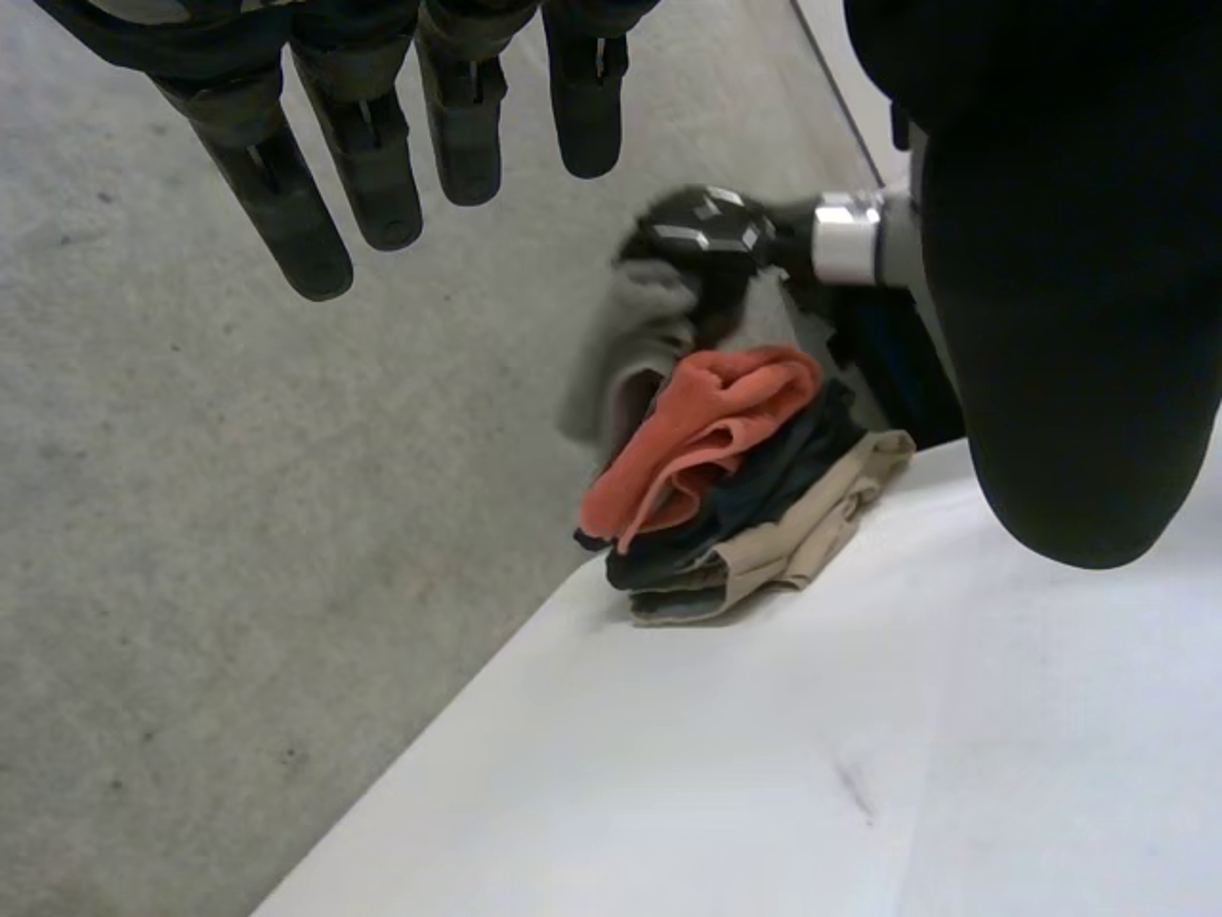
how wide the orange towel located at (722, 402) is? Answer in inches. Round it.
3 in
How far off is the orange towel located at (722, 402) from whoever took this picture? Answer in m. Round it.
0.55 m
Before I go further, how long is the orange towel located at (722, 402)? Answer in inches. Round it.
9 in
